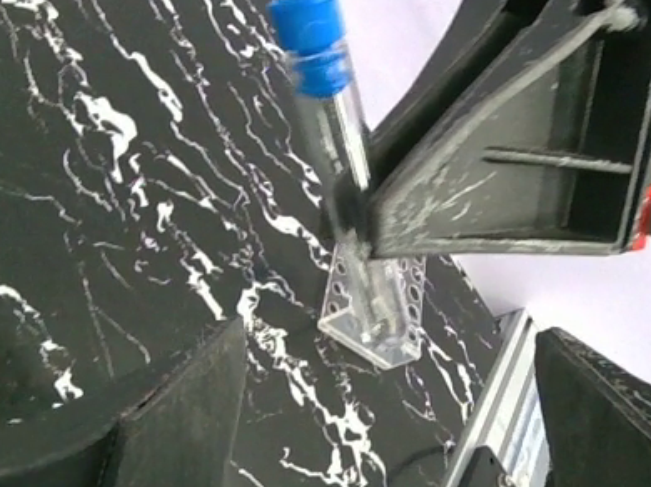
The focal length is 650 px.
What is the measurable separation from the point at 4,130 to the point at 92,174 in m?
0.05

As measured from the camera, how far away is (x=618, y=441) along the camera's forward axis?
89 mm

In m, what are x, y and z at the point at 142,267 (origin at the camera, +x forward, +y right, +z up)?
(0.390, -0.104, -0.014)

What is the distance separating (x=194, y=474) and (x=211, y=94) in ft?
1.34

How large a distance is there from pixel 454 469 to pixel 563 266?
0.27m

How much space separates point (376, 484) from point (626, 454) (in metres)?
0.39

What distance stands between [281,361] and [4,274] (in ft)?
0.57

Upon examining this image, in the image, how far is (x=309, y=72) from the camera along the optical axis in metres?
0.13

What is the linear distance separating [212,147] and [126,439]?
0.40 m

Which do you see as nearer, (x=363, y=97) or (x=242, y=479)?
(x=242, y=479)

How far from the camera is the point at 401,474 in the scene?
47.6 cm

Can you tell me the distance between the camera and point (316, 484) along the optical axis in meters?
0.41

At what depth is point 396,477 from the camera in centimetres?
47.0

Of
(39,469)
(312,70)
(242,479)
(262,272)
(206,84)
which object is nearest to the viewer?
(39,469)

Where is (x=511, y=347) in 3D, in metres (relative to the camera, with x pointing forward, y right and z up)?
(0.662, 0.195, -0.109)

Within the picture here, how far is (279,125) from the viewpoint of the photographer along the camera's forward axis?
0.53 metres

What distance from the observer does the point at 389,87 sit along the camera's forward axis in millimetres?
674

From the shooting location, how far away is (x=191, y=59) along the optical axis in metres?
0.49

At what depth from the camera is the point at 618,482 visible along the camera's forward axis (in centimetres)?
8.8

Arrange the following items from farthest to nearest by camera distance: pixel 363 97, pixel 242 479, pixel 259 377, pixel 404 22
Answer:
1. pixel 363 97
2. pixel 404 22
3. pixel 259 377
4. pixel 242 479

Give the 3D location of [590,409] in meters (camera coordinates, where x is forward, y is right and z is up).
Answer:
(0.102, 0.043, -0.027)

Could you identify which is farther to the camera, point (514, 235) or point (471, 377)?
point (471, 377)

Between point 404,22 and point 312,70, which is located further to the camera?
point 404,22
